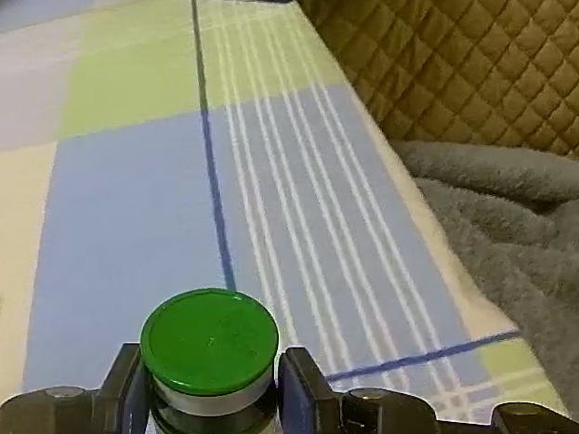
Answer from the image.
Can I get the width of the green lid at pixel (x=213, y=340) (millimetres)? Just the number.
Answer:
27
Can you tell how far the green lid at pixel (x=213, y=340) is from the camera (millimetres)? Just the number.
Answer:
133
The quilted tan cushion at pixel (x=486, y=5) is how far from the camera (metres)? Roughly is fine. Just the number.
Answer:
0.56
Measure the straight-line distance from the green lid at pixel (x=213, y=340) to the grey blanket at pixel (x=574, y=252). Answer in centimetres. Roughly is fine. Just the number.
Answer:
51
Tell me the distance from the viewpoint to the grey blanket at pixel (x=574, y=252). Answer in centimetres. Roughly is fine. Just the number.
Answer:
54
